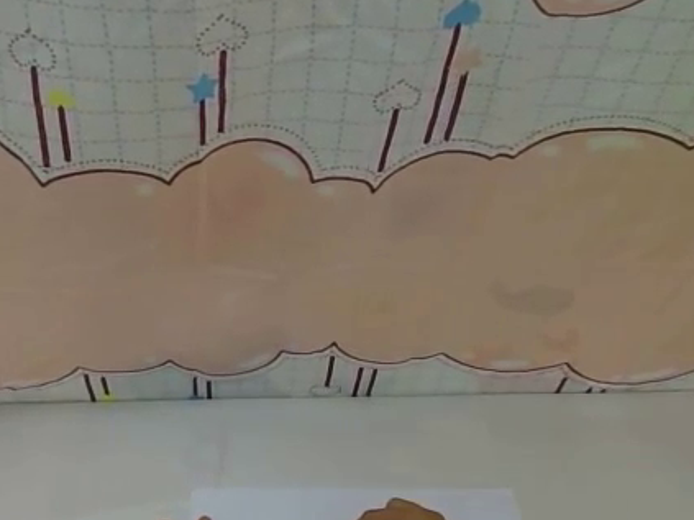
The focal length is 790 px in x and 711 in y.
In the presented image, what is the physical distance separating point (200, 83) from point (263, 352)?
1.116 ft

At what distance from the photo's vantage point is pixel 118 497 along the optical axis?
70.0 cm

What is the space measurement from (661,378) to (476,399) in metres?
0.19

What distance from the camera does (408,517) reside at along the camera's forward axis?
614 mm

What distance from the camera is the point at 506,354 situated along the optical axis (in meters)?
0.78

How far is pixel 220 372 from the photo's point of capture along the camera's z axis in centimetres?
76.2

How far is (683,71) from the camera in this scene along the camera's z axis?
0.55m

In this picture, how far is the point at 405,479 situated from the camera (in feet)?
2.45

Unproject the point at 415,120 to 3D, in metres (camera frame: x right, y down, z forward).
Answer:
(0.046, -0.106, 0.548)

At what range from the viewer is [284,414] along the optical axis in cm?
79.3

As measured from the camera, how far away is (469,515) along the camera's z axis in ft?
2.34

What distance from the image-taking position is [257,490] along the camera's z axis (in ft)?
2.35

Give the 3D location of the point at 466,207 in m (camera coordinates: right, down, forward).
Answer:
(0.091, -0.045, 0.615)

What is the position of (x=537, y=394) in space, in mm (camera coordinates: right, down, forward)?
(196, 154, 831)
